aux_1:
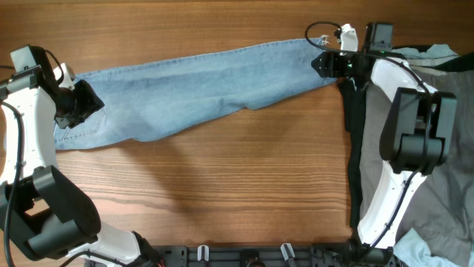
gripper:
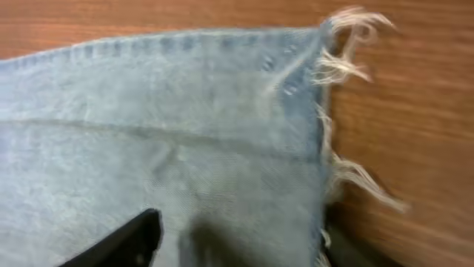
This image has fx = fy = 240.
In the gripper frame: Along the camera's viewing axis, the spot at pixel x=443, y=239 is 8.3 cm out.
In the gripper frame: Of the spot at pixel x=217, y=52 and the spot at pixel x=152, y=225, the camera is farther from the spot at pixel x=217, y=52.
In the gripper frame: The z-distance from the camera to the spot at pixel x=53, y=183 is 16.9 cm.
